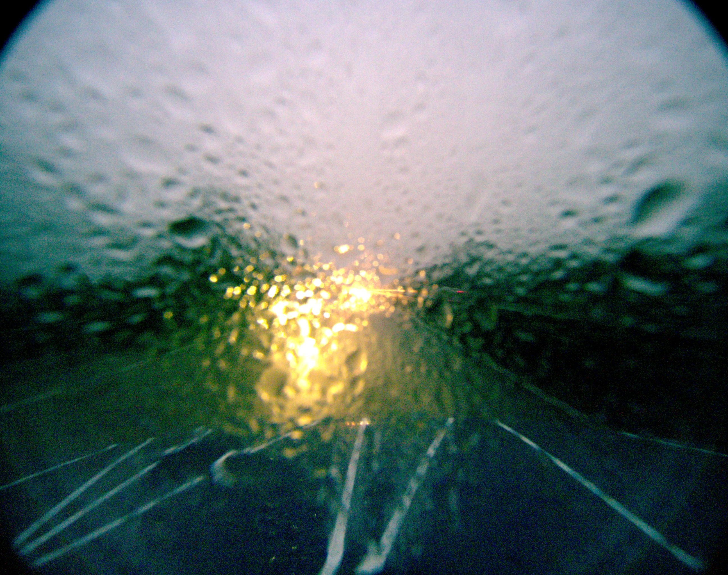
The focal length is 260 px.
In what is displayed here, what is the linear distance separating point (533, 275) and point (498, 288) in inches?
321

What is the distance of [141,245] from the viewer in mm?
18821

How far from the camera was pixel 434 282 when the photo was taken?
7222 centimetres

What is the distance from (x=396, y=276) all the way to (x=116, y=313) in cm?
1612

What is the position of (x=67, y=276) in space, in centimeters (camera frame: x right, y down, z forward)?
(-1268, -57, 1088)

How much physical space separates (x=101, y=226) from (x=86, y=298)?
12.1ft

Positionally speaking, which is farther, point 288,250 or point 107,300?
point 288,250

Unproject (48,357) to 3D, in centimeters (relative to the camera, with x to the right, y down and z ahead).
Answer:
(-889, 188, 717)

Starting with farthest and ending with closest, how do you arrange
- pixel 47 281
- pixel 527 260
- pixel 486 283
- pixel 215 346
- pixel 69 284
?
pixel 486 283, pixel 527 260, pixel 69 284, pixel 47 281, pixel 215 346

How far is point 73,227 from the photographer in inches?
388

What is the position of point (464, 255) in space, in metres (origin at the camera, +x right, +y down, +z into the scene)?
(18.10, -6.37, 46.73)

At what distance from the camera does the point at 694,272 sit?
1614 centimetres

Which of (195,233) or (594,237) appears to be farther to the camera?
(594,237)

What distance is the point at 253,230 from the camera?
1028 inches

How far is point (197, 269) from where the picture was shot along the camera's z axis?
822 inches

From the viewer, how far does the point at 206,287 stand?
20866mm

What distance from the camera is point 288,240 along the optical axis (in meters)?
41.5

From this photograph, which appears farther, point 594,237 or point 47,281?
point 594,237

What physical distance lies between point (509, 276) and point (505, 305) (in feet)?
114

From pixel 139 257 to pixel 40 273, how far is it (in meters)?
9.54

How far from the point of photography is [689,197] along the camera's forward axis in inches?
616

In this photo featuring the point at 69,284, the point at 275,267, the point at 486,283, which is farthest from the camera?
the point at 486,283

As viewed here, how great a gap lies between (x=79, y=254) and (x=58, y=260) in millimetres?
641
